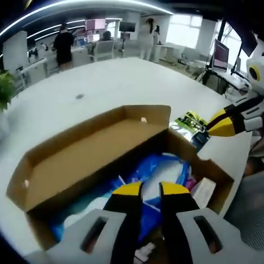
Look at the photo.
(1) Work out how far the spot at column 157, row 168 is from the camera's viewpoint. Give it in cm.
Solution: Estimated at 18.9 centimeters.
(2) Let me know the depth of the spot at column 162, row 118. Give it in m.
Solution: Estimated at 0.220 meters.
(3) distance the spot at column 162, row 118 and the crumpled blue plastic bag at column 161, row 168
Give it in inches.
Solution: My estimate is 3.7 inches.
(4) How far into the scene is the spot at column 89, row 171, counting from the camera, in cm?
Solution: Depth: 14.6 centimeters.
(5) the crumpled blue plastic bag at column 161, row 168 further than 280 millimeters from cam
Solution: No
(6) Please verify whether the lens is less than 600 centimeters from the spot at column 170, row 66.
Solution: Yes
